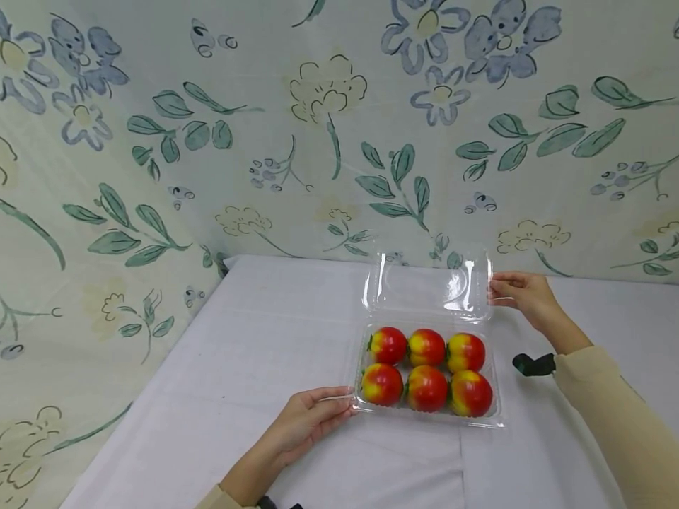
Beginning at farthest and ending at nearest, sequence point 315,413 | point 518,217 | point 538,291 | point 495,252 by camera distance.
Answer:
point 495,252 → point 518,217 → point 538,291 → point 315,413

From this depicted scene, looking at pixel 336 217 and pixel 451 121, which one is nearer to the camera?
pixel 451 121

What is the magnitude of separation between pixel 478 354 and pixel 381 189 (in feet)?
1.13

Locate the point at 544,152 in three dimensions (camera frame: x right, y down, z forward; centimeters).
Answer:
(31.5, -17.6, 50.0)

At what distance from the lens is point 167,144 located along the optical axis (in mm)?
609

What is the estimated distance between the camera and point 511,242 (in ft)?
2.09

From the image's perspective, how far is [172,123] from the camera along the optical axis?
578 millimetres

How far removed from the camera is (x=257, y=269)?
0.78 meters

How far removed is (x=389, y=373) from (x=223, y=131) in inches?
20.28

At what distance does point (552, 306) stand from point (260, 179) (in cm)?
53.8

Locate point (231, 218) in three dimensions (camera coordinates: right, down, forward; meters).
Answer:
(-0.236, -0.089, 0.737)

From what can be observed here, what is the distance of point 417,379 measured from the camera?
1.563 feet

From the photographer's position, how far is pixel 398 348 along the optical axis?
1.749 feet

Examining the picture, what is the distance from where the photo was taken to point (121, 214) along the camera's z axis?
532 millimetres

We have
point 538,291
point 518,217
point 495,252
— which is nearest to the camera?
point 538,291

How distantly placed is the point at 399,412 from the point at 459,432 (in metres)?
0.09

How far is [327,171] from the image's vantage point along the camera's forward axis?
593 millimetres

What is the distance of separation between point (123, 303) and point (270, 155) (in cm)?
36.1

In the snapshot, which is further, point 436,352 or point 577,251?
point 577,251

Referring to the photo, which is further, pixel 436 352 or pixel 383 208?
pixel 383 208

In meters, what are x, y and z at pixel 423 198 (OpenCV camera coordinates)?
(0.155, -0.115, 0.608)

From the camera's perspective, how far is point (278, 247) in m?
0.78

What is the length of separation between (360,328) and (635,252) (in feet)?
1.77
